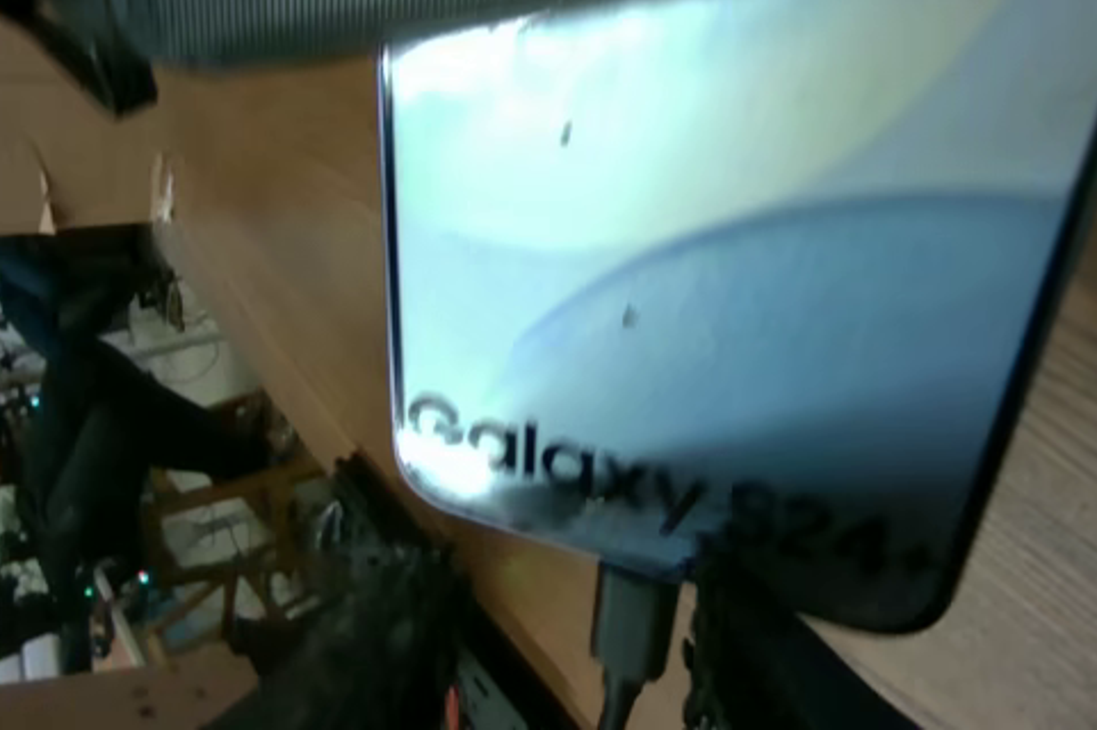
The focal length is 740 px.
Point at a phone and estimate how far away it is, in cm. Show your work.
Position in the image: (740, 181)
Edges: (383, 77), (1061, 286)
Size in pixels = √((1061 - 383)² + (286 - 77)²) = 709 px
Physical size ≈ 7.5 cm
Depth = focal length · physical size / size in pixels = 740 · 7.5 / 709 = 7.8 cm
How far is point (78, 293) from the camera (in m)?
2.585
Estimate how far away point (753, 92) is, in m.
0.072
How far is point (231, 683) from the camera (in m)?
0.368
